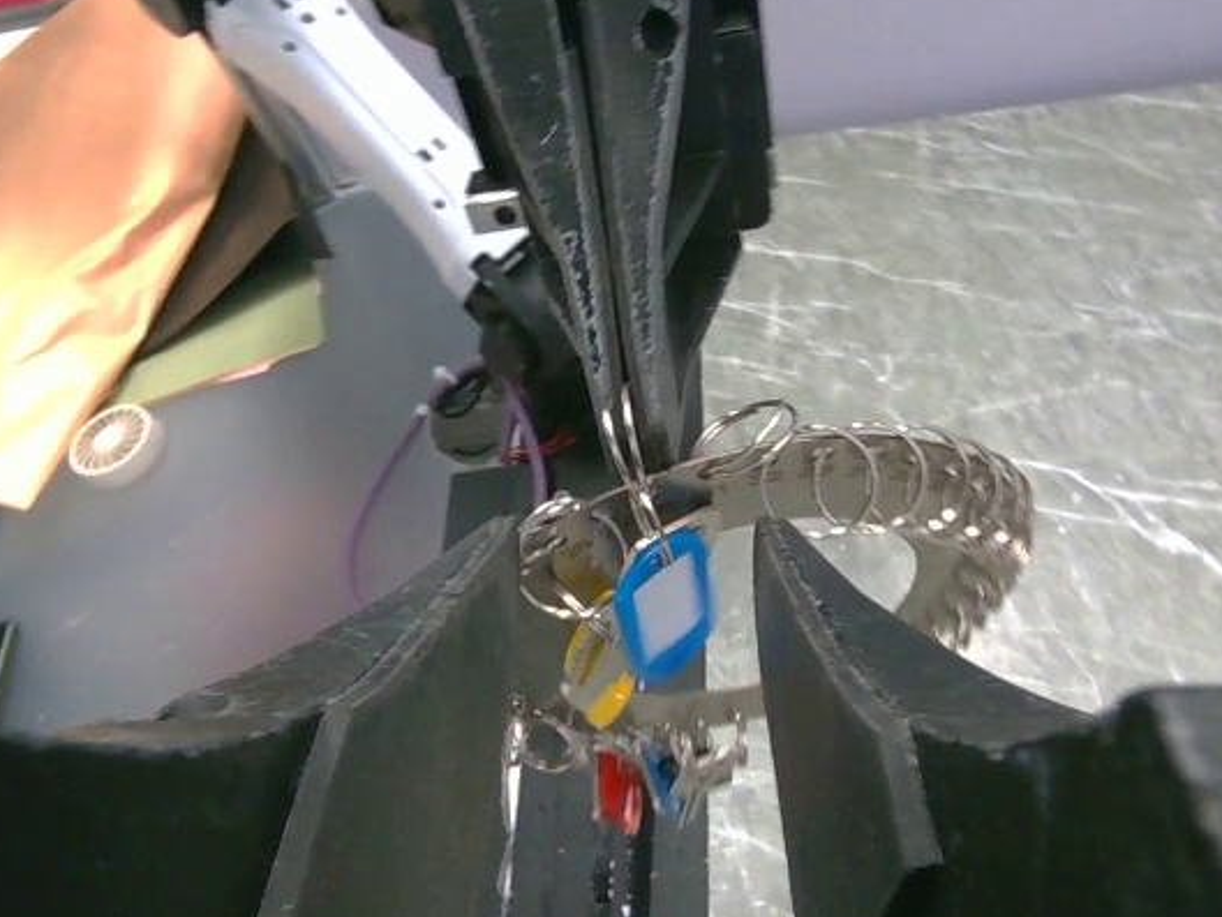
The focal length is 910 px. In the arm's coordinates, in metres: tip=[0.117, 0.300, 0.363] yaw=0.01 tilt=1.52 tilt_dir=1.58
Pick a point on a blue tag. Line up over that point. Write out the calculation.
Blue tag: pixel (661, 599)
Going straight down, the gripper lands at: (662, 607)
Gap right in the picture ≈ 0.000 m
Gap up in the picture ≈ 0.002 m
Picture right, in the arm's axes = (cos(yaw), sin(yaw)) = (cos(0.01), sin(0.01)) = (1.000, 0.010)
Picture up, in the arm's axes = (-sin(yaw), cos(yaw)) = (-0.010, 1.000)
Move = gap right × picture right + gap up × picture up = 0.000 × (1.000, 0.010) + 0.002 × (-0.010, 1.000) = (0.000, 0.002) m
Target = tip + move = (0.117, 0.300) + (0.000, 0.002) = (0.117, 0.302) m
Distance to move = √(0.000² + 0.002²) = 0.002 m
Already lined up (within 0.02 m)? 0.002 < 0.02, so yes
